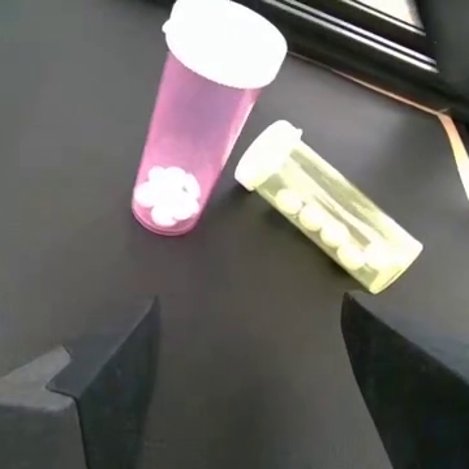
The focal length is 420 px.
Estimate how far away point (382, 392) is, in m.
0.09
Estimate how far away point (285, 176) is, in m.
0.14
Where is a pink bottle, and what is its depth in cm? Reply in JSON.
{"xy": [226, 56], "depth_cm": 8.6}
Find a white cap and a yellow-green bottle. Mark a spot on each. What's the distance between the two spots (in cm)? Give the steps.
White cap: pixel (278, 141), depth ≈ 14.1 cm
Yellow-green bottle: pixel (283, 170), depth ≈ 14.2 cm
Offset across the image ≈ 1.0 cm
Depth offset = 14.2 - 14.1 = 0.1 cm
Total distance = sqrt(offset across the image^2 + depth offset^2) = sqrt(1.0^2 + 0.1^2) = 1.0 cm
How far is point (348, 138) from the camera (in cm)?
19.9
